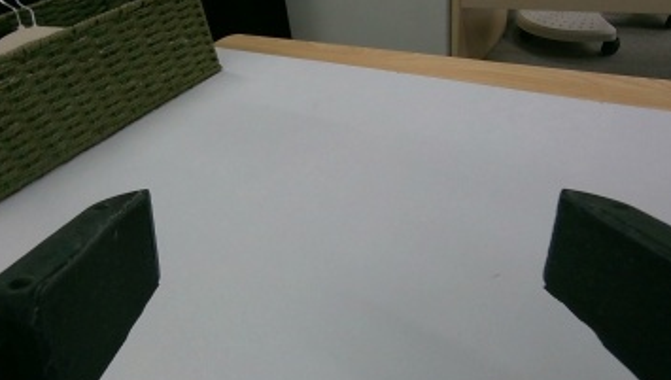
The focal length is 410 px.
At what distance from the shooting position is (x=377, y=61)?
0.545 m

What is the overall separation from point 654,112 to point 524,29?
5.382 feet

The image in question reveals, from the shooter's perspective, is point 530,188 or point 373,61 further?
point 373,61

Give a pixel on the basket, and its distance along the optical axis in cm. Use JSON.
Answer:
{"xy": [53, 91], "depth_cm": 39.8}

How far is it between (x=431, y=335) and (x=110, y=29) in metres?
0.438

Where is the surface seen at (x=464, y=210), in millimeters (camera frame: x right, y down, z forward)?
(89, 14, 292)

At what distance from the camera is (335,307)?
24.8cm

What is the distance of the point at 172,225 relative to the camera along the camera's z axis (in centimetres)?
32.5

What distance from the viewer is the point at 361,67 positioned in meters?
0.497

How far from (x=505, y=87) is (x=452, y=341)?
0.279 metres

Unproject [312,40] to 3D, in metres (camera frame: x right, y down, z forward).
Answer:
(-0.101, -0.651, 1.767)

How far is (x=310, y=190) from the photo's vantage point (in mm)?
335

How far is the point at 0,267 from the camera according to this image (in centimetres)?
31.6

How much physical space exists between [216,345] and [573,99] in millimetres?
357

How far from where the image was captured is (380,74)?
47.3cm

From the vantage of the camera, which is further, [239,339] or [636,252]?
[239,339]

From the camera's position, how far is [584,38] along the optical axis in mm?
1612

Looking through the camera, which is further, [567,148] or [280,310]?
[567,148]
